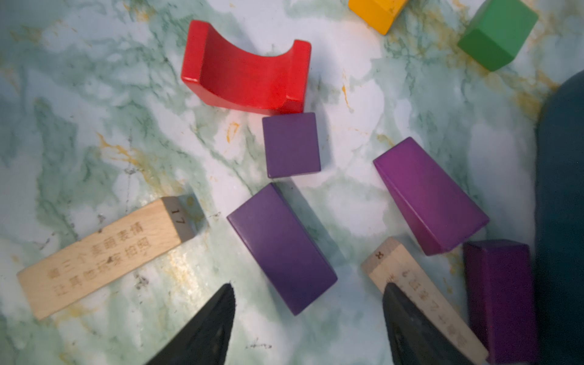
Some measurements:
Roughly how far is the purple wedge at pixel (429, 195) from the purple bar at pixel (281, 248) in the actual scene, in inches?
3.4 in
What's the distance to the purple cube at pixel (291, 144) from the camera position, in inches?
4.3 in
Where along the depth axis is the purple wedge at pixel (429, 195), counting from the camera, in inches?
4.6 in
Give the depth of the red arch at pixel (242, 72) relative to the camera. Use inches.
4.4 in
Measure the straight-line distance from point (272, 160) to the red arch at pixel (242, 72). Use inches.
1.9 in
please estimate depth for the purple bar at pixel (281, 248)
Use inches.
4.3 in
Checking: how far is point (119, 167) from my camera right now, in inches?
4.6 in
